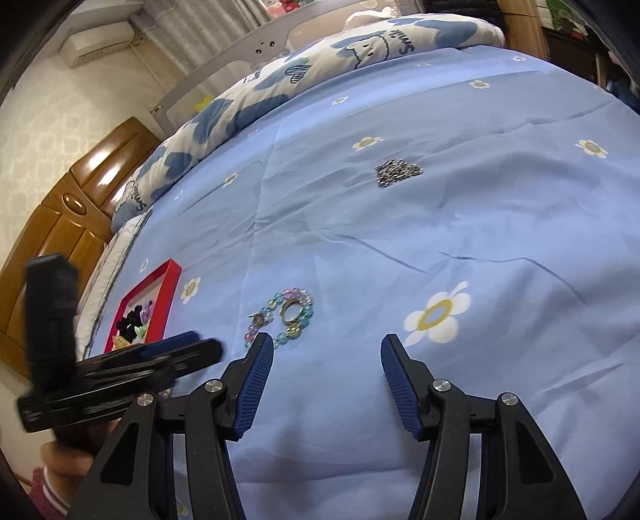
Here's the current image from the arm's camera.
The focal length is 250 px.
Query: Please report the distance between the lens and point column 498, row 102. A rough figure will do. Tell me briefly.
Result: From the lens, point column 498, row 102 is about 10 inches away.
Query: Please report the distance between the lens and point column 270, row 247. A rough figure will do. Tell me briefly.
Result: From the lens, point column 270, row 247 is about 11 inches away.
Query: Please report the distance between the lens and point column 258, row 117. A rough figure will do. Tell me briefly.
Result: From the lens, point column 258, row 117 is about 29 inches away.
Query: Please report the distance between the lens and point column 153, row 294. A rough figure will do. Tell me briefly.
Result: From the lens, point column 153, row 294 is about 15 inches away.
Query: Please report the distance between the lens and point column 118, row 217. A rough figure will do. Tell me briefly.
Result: From the lens, point column 118, row 217 is about 33 inches away.
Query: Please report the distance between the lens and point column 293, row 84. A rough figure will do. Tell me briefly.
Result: From the lens, point column 293, row 84 is about 26 inches away.
